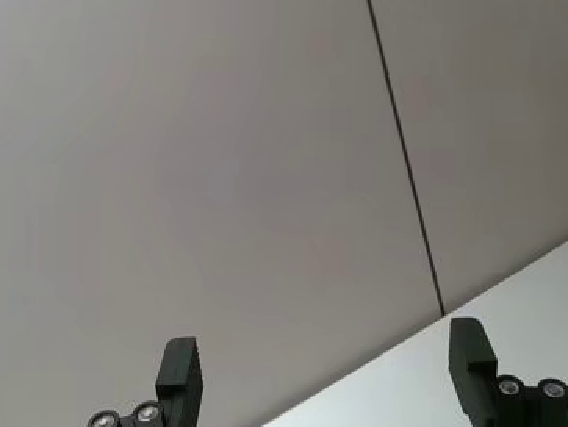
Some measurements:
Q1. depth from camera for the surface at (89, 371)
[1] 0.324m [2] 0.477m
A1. [2]

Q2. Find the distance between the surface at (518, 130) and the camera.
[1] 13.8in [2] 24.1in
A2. [2]

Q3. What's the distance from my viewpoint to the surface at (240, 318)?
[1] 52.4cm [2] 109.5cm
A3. [1]

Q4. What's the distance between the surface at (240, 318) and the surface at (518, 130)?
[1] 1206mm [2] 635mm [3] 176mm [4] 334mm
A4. [4]

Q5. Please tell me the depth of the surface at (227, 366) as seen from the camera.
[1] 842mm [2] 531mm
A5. [2]

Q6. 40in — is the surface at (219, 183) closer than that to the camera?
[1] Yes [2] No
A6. [1]

